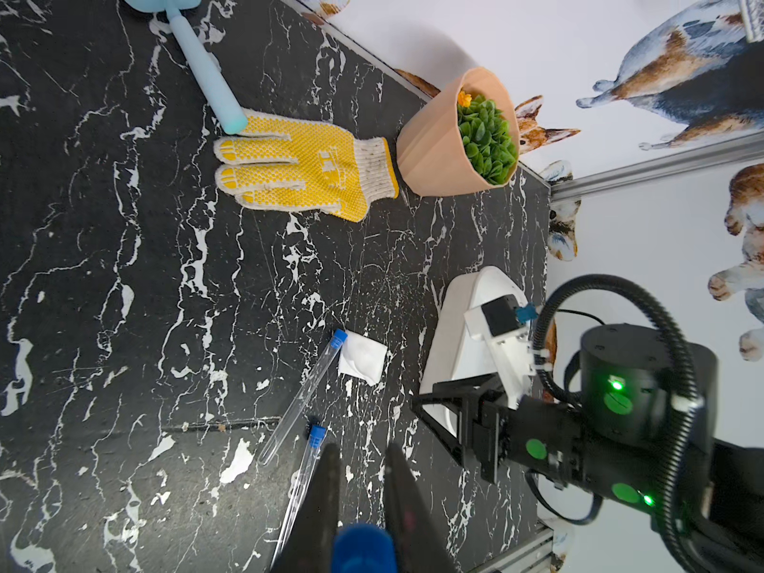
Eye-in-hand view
The yellow glove at <298, 165> measures 10 cm across.
The depth of the yellow glove at <298, 165> is 36 cm.
The white wipe at <362, 356> appears at a camera distance of 41 cm.
The span of the yellow glove at <298, 165> along its longest direction is 23 cm.
